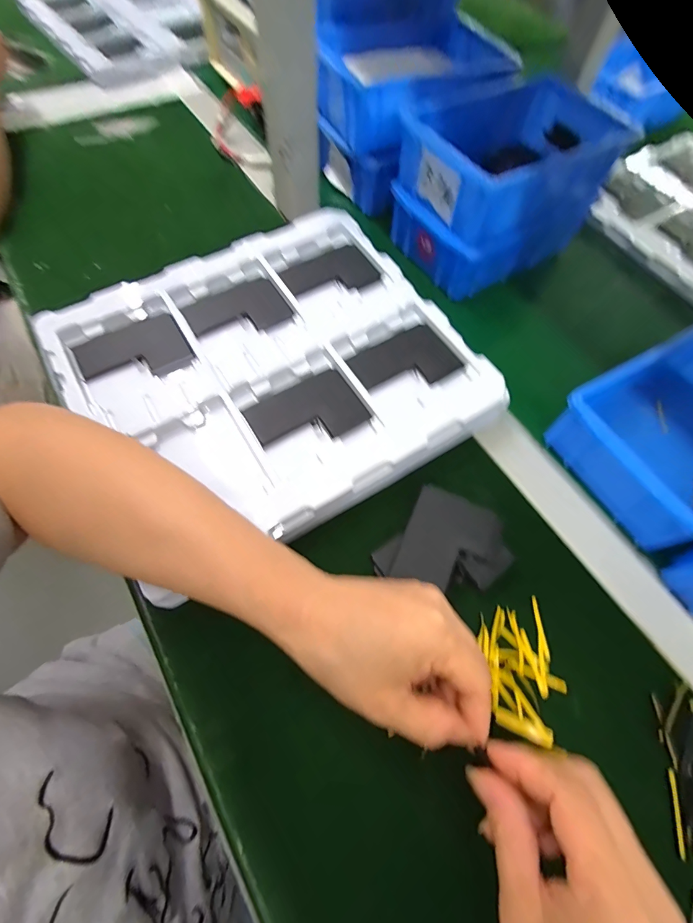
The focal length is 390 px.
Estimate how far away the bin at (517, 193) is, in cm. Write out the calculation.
Opposite edges: (406, 111), (583, 225)
Real size ≈ 22.4 cm
Size in pixels = √((583 - 406)² + (225 - 111)²) = 211 px
Depth = focal length × real size / size in pixels = 390 × 22.4 / 211 = 41.4 cm
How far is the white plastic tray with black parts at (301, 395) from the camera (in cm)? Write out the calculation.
Opposite edges: (68, 408), (403, 273)
Real size ≈ 31.6 cm
Size in pixels = √((403 - 68)² + (408 - 273)²) = 361 px
Depth = focal length × real size / size in pixels = 390 × 31.6 / 361 = 34.1 cm
